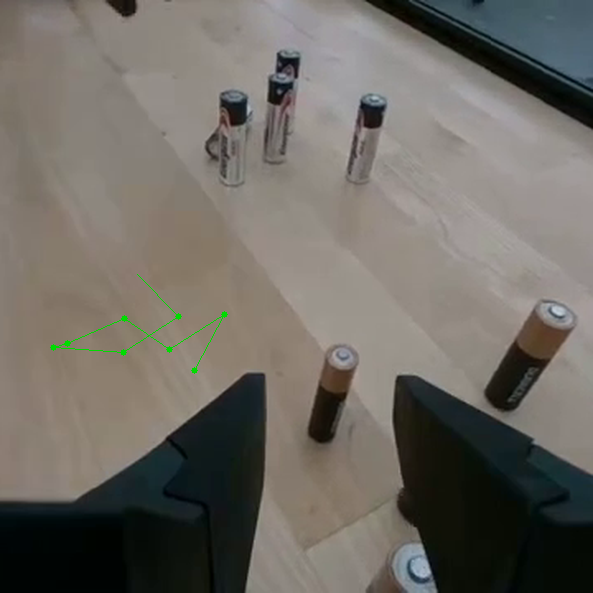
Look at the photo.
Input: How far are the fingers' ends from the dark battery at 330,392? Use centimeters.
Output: approx. 5.7 centimeters
